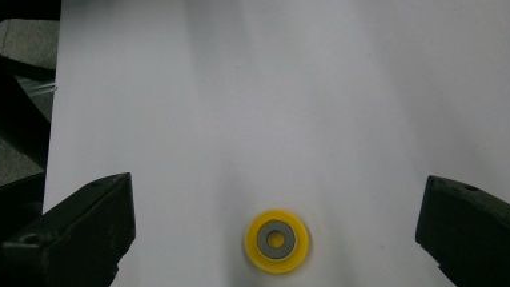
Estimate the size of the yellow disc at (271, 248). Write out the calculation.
Physical size ≈ 2.9 cm
Edges: (259, 267), (294, 215)
Size in the image = √((294 - 259)² + (267 - 215)²) = 63 px
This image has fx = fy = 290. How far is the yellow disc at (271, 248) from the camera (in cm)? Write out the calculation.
Distance = focal length × physical size / size in the image = 290 × 2.9 / 63 = 13.3 cm
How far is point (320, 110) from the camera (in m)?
0.171
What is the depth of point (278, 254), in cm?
13.4
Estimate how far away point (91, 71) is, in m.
0.206
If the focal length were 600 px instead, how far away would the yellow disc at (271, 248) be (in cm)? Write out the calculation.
Distance = focal length × physical size / size in the image = 600 × 2.9 / 63 = 27.6 cm
